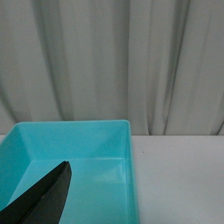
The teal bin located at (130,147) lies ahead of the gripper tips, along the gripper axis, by 20.9 cm.
